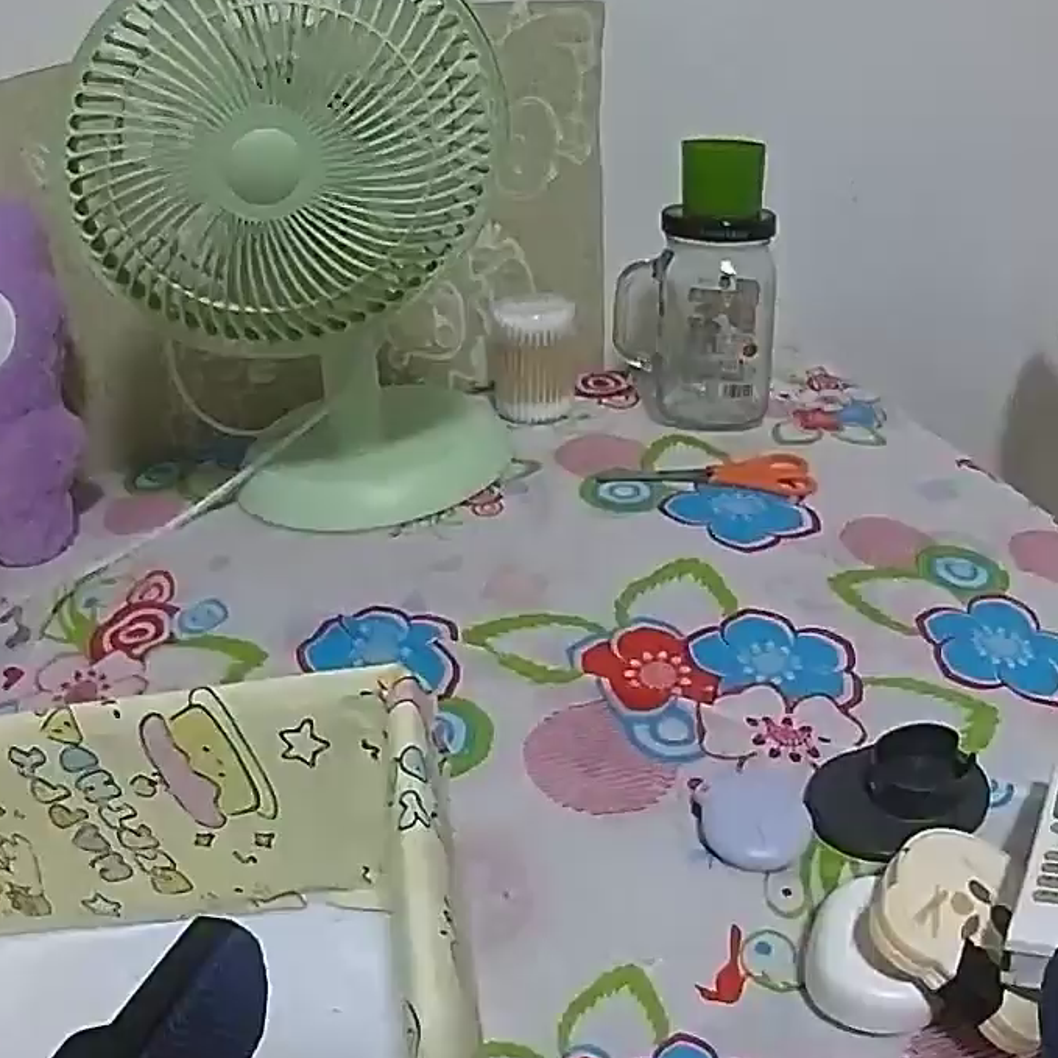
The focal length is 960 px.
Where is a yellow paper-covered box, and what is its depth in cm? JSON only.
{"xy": [102, 971], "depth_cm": 26.5}
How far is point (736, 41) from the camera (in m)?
0.60
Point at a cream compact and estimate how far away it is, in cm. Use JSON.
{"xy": [935, 893], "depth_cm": 27.4}
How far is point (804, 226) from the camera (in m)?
0.71
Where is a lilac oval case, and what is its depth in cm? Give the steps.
Pixel: (744, 823)
Edge pixels: (698, 834), (803, 808)
Apparent size = √((803 − 698)² + (834 − 808)²) = 108 px
Actual size ≈ 3.9 cm
Distance = focal length × actual size / apparent size = 960 × 3.9 / 108 = 34.7 cm
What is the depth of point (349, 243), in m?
0.39
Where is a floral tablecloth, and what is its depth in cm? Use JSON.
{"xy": [639, 535], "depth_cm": 50.2}
